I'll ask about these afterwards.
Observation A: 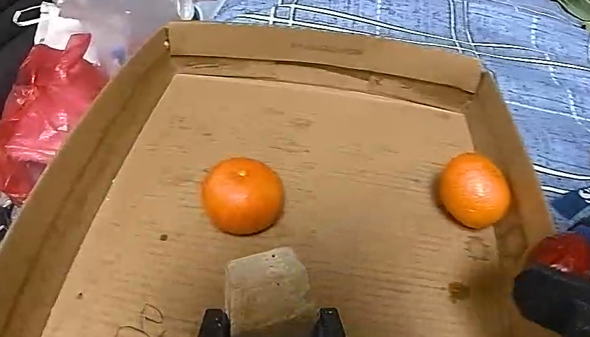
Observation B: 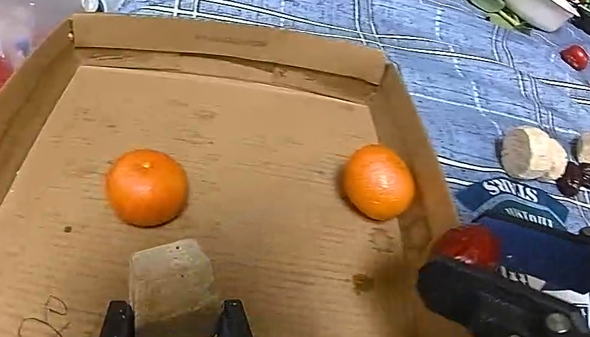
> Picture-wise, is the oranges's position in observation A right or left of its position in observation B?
right
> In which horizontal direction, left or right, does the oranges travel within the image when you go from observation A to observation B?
left
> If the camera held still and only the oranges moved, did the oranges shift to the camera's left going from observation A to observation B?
yes
